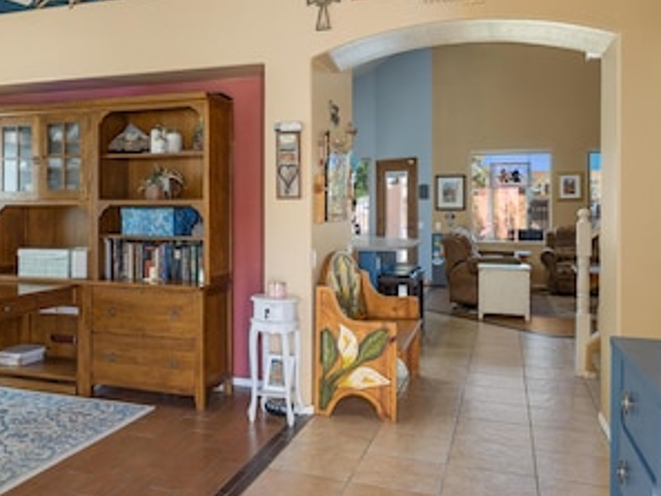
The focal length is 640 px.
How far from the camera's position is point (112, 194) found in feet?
15.7

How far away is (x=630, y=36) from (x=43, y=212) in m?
4.45

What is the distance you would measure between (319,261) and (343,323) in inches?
19.5

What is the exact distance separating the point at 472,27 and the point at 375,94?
8.30m

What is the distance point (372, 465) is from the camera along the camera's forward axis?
353 cm

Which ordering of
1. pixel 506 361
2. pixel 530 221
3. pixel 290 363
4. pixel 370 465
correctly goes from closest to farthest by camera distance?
1. pixel 370 465
2. pixel 290 363
3. pixel 506 361
4. pixel 530 221

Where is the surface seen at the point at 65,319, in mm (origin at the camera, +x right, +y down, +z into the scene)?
(-2205, 591, 5078)

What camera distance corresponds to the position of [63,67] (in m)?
4.70

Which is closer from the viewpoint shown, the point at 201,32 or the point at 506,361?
the point at 201,32

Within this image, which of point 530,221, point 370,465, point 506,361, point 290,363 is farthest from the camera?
point 530,221

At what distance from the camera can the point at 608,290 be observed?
4.22 meters

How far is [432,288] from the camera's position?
37.6 ft

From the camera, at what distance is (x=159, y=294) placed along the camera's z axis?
439cm

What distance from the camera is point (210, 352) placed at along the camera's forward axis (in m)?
4.47

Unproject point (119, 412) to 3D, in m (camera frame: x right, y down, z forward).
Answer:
(-1.42, 1.09, 4.16)

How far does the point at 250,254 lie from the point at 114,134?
1.43 meters

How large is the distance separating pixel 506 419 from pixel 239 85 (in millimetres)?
2983

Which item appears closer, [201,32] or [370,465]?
[370,465]

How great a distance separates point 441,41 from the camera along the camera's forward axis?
4.39 m

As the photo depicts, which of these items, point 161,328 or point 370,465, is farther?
point 161,328

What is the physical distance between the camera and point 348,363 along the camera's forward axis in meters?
4.25

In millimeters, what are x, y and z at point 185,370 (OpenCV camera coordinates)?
(-1015, 840, 4359)

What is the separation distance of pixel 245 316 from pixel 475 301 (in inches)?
184
